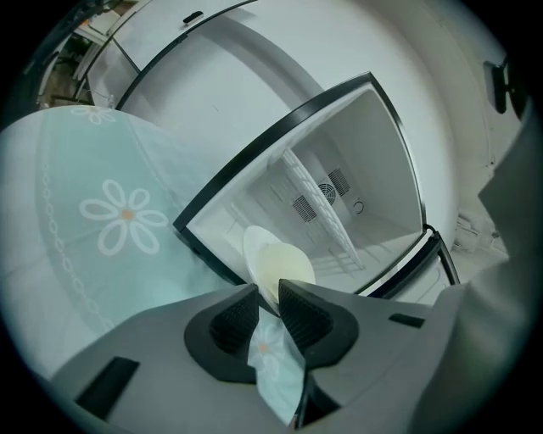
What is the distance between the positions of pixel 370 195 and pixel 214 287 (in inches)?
19.92

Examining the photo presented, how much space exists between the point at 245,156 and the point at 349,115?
0.256 m

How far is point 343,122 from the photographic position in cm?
25.0

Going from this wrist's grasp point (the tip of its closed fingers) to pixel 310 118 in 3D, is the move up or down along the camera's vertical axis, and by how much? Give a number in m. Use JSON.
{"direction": "up", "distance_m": 0.196}

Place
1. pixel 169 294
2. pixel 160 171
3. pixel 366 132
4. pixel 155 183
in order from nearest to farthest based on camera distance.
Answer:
pixel 169 294
pixel 366 132
pixel 155 183
pixel 160 171

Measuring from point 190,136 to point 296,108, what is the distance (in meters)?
0.830

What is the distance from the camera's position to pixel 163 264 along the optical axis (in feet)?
0.560

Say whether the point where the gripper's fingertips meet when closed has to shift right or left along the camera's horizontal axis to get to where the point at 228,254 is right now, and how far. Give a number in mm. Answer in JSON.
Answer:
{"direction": "left", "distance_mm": 96}

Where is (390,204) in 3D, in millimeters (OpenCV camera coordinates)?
(342, -35, 292)

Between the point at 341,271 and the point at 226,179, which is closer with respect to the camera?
the point at 226,179

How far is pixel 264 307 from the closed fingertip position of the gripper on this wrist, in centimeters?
26.0

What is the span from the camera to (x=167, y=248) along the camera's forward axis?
0.641 feet

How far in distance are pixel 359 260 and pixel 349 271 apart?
0.185 feet

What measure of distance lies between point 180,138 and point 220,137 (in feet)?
0.938

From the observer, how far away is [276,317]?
30.1 centimetres

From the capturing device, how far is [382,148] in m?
0.211

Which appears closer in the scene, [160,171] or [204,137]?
[160,171]

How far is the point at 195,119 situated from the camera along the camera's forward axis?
62.9 centimetres

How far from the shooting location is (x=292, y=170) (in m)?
0.274

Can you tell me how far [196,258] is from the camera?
23.7 centimetres

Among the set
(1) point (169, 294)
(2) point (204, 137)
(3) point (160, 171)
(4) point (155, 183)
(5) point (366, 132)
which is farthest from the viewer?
(2) point (204, 137)

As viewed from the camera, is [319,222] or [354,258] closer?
[354,258]

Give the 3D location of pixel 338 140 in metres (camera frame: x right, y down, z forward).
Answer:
(0.195, -0.225, 0.317)

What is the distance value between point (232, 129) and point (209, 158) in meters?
0.224

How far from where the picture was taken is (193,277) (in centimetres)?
20.3

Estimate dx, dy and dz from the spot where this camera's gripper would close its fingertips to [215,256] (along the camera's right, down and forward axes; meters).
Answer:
(-0.119, 0.024, 0.121)

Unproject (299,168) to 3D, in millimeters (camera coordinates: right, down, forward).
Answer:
(50, -91, 228)
